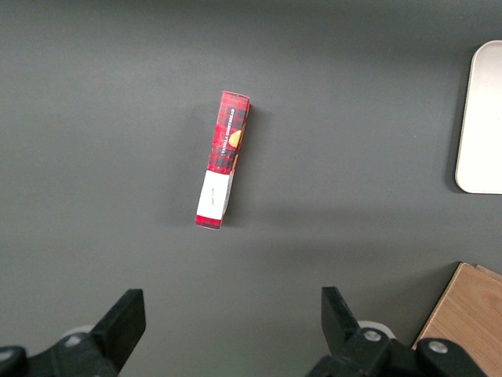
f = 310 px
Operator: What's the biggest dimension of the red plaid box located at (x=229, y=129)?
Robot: 222 mm
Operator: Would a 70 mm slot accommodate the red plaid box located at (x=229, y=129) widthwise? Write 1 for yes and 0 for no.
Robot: 1
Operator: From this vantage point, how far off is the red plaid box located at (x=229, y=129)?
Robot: 446 mm
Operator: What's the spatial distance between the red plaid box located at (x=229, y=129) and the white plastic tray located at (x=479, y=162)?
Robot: 463 mm
